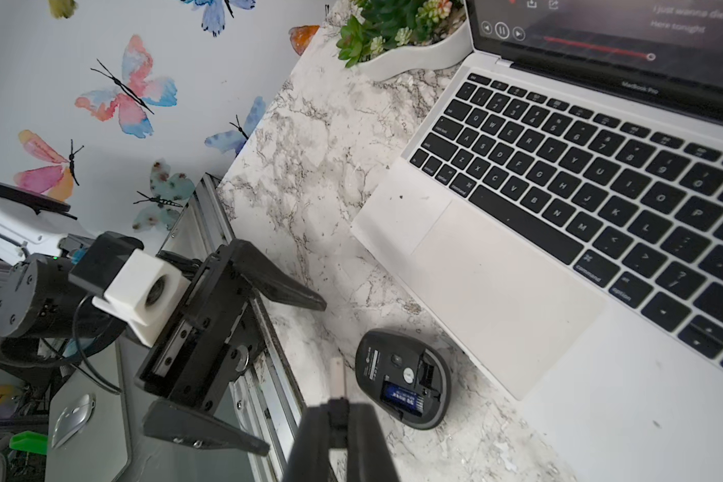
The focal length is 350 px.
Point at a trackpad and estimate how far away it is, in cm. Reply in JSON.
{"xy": [513, 303], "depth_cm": 25.7}
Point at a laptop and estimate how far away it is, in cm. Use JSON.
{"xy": [592, 211], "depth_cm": 24.1}
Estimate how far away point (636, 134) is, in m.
0.237
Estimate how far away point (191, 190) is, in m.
0.699
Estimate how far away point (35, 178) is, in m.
0.564
